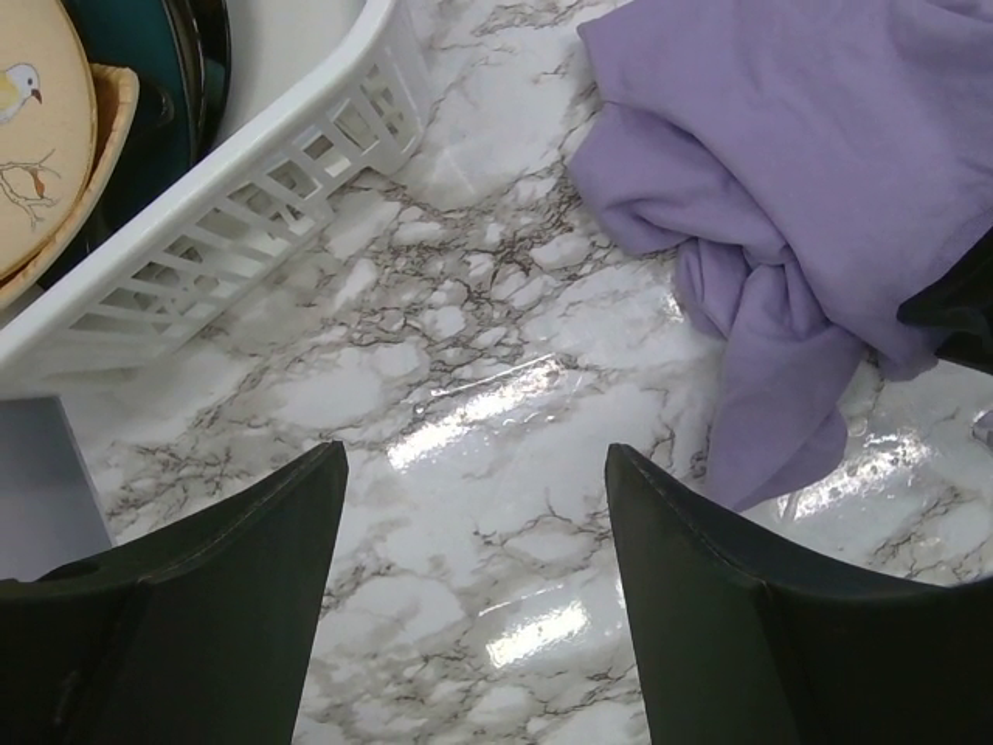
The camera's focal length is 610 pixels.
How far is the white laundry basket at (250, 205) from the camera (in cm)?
36.0
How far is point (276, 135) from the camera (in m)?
0.276
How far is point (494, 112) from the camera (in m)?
0.427
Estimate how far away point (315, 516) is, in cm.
12.7
